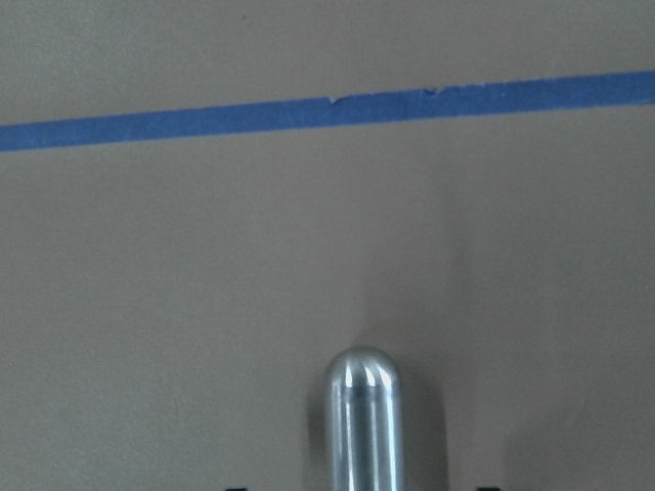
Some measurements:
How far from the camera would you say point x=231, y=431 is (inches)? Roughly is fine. about 7 inches
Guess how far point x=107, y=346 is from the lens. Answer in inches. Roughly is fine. about 7 inches
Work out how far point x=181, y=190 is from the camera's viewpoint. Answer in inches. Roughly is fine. about 7 inches
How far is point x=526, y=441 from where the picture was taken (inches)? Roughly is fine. about 6 inches
